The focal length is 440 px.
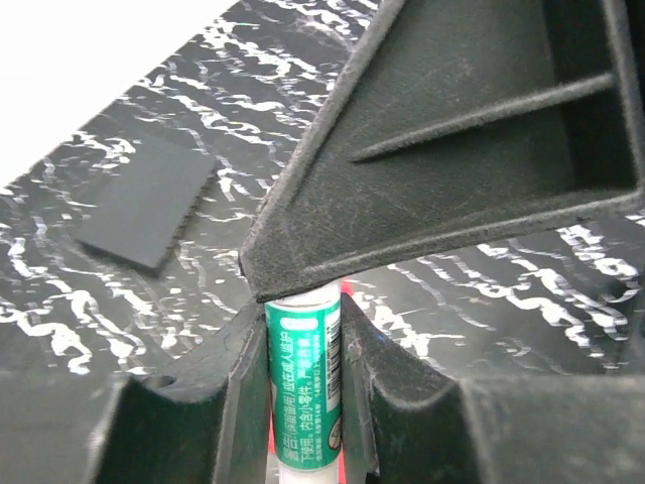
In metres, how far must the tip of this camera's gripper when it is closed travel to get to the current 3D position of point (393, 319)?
0.35

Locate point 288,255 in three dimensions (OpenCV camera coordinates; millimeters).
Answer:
(-7, 3, 94)

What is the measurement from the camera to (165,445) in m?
0.05

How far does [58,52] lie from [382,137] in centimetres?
57.1

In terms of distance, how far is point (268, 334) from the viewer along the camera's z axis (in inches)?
4.43

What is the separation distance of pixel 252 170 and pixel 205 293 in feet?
0.57

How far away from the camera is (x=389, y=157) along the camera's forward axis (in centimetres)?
9.1

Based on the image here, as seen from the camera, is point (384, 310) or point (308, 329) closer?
point (308, 329)

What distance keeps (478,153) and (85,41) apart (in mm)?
595

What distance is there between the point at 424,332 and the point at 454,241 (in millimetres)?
410

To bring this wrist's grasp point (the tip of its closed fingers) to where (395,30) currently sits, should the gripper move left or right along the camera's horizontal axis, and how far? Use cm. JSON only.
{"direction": "right", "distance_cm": 2.0}

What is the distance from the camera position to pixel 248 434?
82 mm

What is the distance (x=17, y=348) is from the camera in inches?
16.91

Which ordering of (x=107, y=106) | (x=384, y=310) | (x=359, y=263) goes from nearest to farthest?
(x=359, y=263), (x=384, y=310), (x=107, y=106)

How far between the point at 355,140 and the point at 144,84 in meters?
0.61

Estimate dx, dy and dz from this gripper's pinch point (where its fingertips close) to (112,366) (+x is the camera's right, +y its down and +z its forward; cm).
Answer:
(-20.6, 10.7, 28.2)

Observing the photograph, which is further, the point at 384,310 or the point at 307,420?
the point at 384,310

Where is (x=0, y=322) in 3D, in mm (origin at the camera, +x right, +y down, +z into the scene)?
(-336, 84, 440)

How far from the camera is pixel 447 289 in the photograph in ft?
1.66

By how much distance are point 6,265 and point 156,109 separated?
0.27 meters

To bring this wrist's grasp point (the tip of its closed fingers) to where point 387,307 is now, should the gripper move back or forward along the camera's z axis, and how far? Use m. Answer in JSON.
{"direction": "forward", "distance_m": 0.339}

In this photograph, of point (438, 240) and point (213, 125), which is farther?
point (213, 125)

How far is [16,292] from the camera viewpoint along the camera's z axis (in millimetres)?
456

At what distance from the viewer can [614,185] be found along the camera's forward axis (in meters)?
0.08

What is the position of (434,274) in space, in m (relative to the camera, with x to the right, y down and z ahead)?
(0.131, 0.038, 0.512)

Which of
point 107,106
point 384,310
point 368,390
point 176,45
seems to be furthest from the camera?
point 176,45

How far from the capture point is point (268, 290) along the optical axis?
9.6 centimetres
